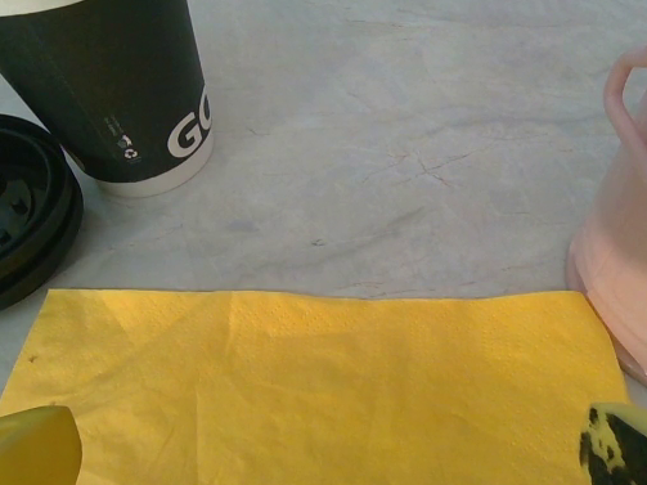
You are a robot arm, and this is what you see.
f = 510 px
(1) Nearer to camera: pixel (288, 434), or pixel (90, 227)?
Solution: Pixel (288, 434)
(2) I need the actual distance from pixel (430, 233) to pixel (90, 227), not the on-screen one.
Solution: 14.6 centimetres
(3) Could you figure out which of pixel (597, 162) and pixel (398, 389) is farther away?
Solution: Pixel (597, 162)
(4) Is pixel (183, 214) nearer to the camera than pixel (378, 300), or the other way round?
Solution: Pixel (378, 300)
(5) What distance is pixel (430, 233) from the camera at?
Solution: 20.0 centimetres
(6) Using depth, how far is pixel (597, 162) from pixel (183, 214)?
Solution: 17.9 centimetres
